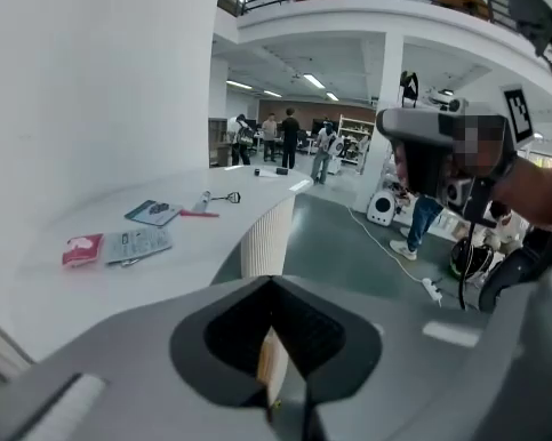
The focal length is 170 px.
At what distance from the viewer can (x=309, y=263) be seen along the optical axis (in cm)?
138.9

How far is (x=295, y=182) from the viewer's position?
2.613 feet

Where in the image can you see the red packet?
[82, 249]

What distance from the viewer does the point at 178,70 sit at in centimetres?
50.3

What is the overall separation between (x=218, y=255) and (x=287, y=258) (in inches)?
43.56

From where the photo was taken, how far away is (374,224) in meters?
1.997

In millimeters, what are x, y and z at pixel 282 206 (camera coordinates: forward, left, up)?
(843, -34, 69)

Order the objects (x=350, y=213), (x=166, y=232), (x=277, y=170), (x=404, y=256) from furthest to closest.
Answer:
(x=350, y=213) > (x=404, y=256) > (x=277, y=170) > (x=166, y=232)

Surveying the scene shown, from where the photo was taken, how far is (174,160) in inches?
27.12

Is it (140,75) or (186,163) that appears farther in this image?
(186,163)

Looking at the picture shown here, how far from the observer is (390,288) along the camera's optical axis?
1.202m

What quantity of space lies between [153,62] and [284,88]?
4.759 m

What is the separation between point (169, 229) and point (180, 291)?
0.194 m

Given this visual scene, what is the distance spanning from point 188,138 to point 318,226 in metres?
1.519

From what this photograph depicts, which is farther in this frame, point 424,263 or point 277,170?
point 424,263

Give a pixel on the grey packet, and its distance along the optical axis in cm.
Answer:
(138, 243), 32.9 cm

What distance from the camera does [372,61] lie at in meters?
2.233

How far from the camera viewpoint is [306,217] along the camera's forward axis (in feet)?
6.540

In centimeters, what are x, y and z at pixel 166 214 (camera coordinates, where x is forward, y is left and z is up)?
(44.2, 31.1, 1.1)
